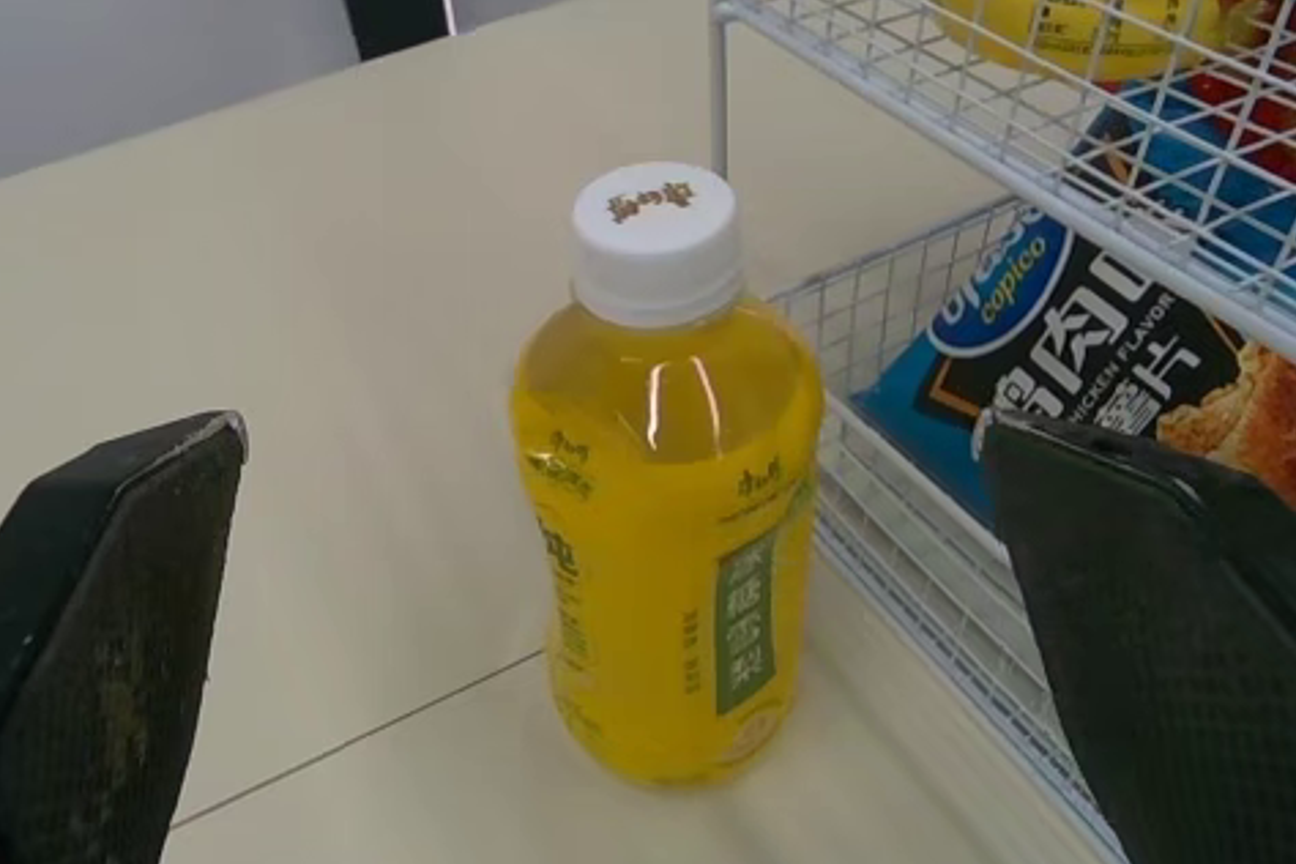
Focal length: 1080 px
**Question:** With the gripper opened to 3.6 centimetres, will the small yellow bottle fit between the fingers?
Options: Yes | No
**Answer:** No

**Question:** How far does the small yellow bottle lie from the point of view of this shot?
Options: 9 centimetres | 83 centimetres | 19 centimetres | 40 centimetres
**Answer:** 19 centimetres

